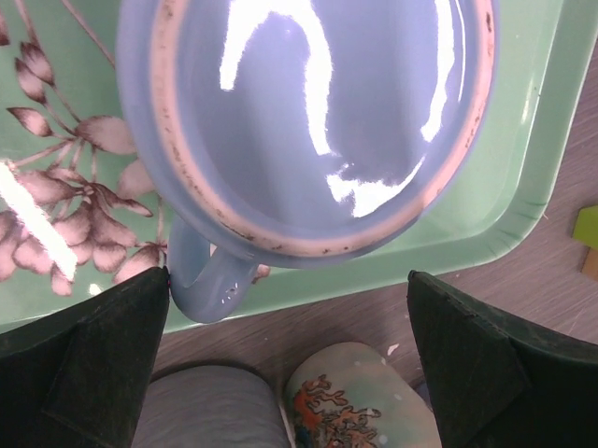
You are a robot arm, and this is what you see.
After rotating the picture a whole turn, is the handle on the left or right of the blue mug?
left
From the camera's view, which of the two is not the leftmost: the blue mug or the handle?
the blue mug
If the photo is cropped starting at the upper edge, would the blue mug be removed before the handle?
yes
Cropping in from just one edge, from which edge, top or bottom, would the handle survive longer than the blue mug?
top
